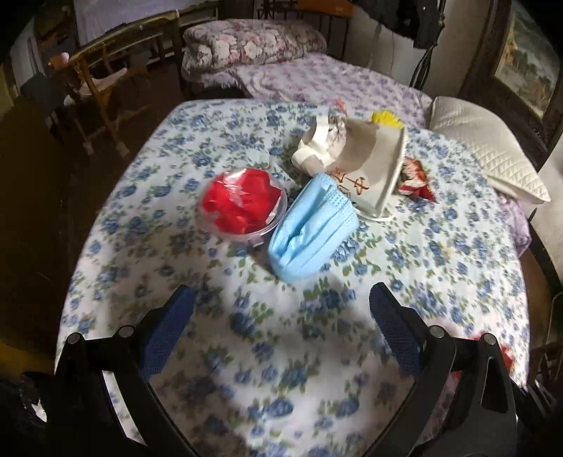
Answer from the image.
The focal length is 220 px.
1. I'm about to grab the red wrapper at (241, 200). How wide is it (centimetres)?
4.6 centimetres, roughly.
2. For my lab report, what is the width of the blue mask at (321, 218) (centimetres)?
Probably around 3.6 centimetres.
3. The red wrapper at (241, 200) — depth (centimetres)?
Roughly 13.3 centimetres from the viewpoint.
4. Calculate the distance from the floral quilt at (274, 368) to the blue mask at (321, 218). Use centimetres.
It's about 9.3 centimetres.
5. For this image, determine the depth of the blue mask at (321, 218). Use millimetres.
Depth: 121 millimetres.
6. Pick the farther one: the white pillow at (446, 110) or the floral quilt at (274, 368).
Probably the white pillow.
